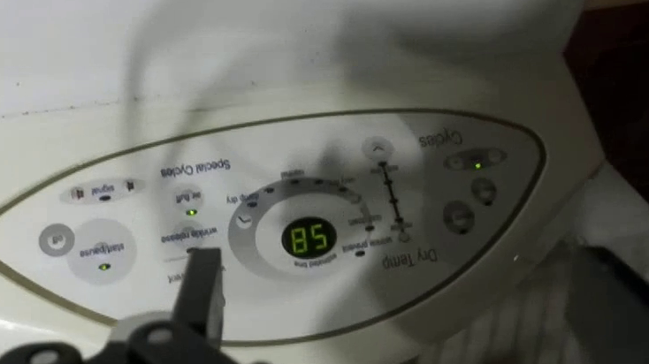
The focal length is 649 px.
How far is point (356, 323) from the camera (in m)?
0.368
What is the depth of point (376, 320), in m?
0.371
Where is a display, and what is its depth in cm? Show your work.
Location: (308, 239)
Opposite edges: (283, 244), (335, 231)
Span in the image = sqrt((335 - 283)^2 + (244 - 231)^2) = 54 px
True span: about 3.2 cm
Depth = focal length * true span / span in the image = 649 * 3.2 / 54 = 38.5 cm
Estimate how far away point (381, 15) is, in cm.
40.7
